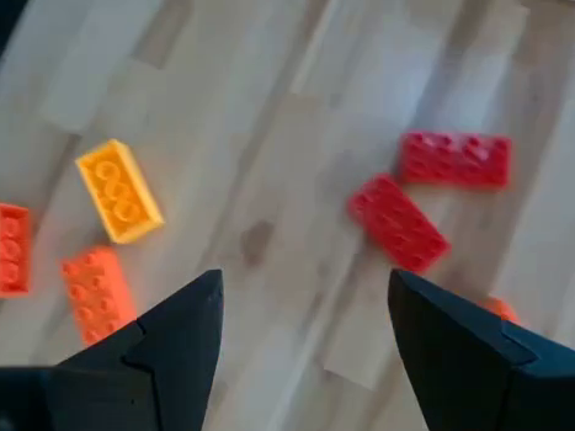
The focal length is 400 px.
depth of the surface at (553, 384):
0.054 m.
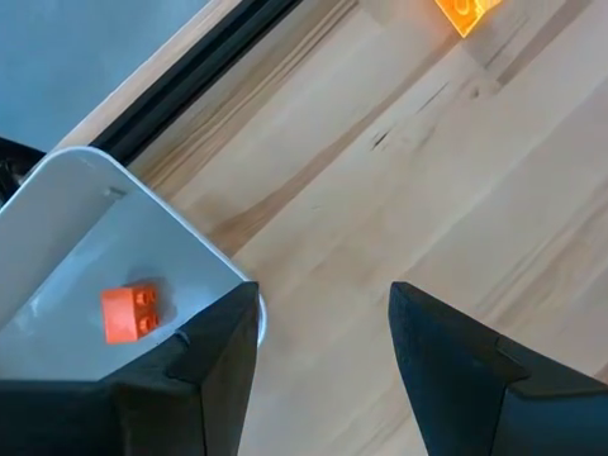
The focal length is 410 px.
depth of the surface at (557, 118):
0.284 m.
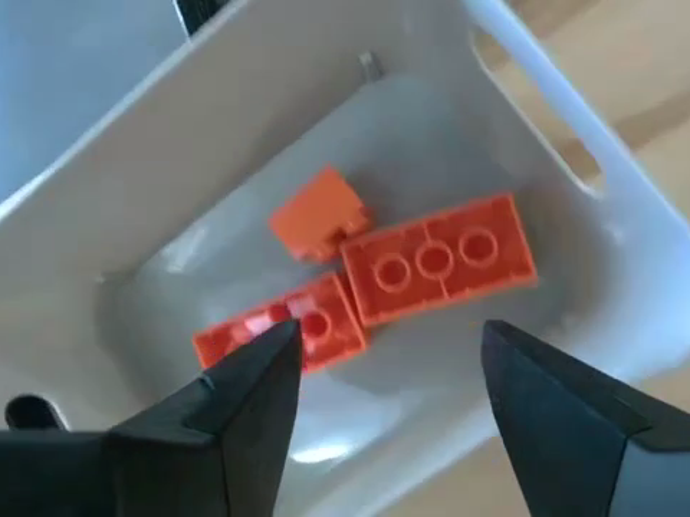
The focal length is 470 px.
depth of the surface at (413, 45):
0.173 m.
